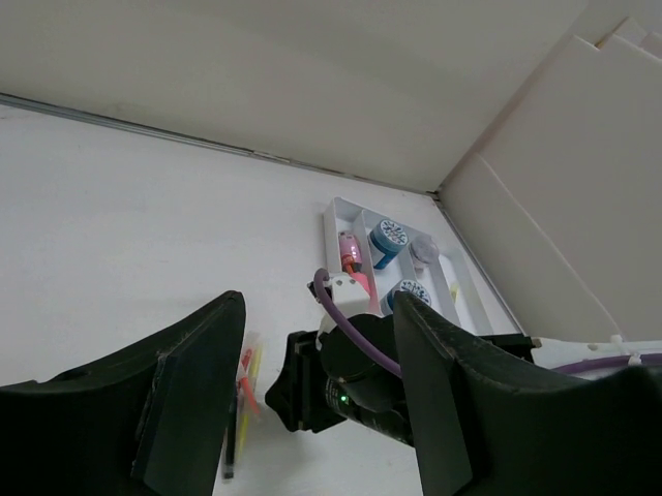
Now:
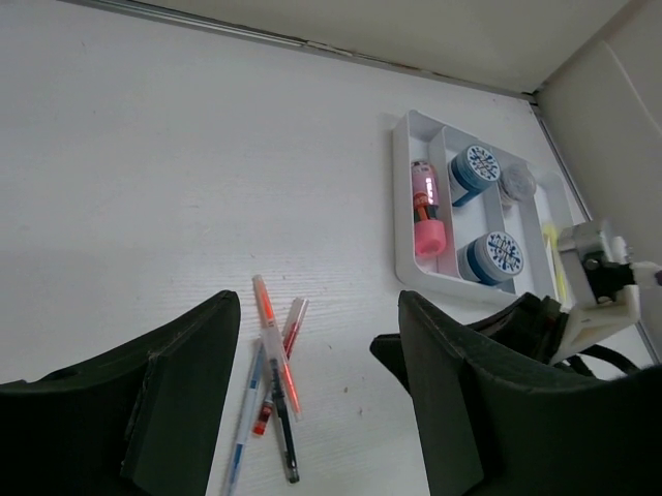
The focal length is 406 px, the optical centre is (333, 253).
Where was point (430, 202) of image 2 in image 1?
[355, 260]
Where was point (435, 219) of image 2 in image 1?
[360, 273]
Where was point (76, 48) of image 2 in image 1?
[74, 149]
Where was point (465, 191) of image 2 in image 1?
[383, 254]
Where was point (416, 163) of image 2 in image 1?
[342, 233]
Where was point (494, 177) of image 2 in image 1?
[403, 242]
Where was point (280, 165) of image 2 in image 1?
[235, 235]
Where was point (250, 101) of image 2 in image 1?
[210, 190]
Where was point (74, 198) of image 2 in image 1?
[69, 253]
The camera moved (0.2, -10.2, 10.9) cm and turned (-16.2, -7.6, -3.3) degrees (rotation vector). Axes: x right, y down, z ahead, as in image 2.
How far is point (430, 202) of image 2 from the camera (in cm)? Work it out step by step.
Same point in image 1: (355, 260)
Lens distortion: small
With the camera's turn undone = (355, 260) rotated by (16.2, 7.6, 3.3) degrees = (415, 145)
Shift in y = 145 − 202 = -57 px
Pixels from centre = 145 − 253 = -108 px
Depth = (focal length × move down − pixels from centre × move ahead) ÷ shift = (406 × (-10.2) − (-108) × 10.9) ÷ (-57) = (-4141.2 − (-1177.2)) ÷ (-57) = -2964 ÷ (-57) = 52.0 cm
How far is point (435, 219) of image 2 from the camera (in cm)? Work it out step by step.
Same point in image 1: (360, 273)
Lens distortion: small
With the camera's turn undone = (360, 273) rotated by (16.2, 7.6, 3.3) degrees = (419, 159)
Shift in y = 159 − 219 = -60 px
Pixels from centre = 159 − 253 = -94 px
Depth = (focal length × move down − pixels from centre × move ahead) ÷ shift = (406 × (-10.2) − (-94) × 10.9) ÷ (-60) = (-4141.2 − (-1024.6)) ÷ (-60) = -3116.6 ÷ (-60) = 51.9 cm
